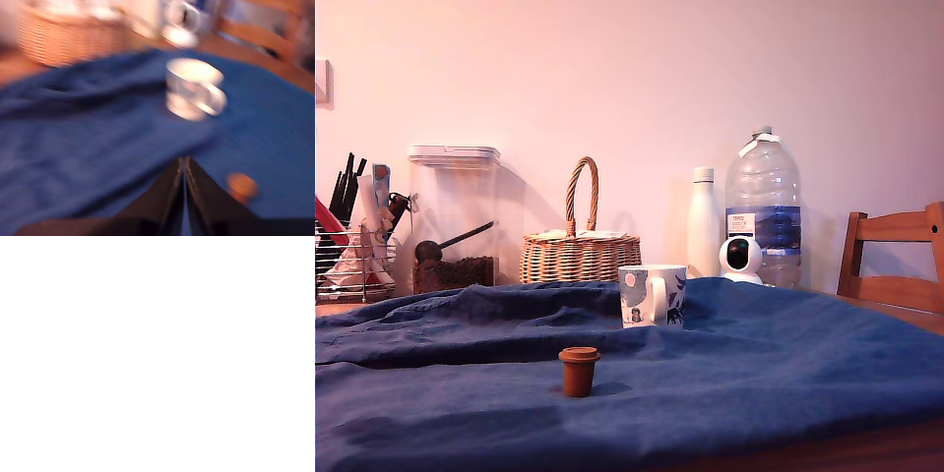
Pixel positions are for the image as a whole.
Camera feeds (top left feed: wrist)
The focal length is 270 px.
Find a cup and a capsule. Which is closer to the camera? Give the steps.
Cup: pixel (193, 88), depth ≈ 44.9 cm
Capsule: pixel (241, 187), depth ≈ 32.5 cm
Compare the depths: 32.5 < 44.9
Closer to the camera: capsule
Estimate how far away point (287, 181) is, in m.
0.375
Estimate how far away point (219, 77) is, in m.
0.463
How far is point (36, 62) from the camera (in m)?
0.589
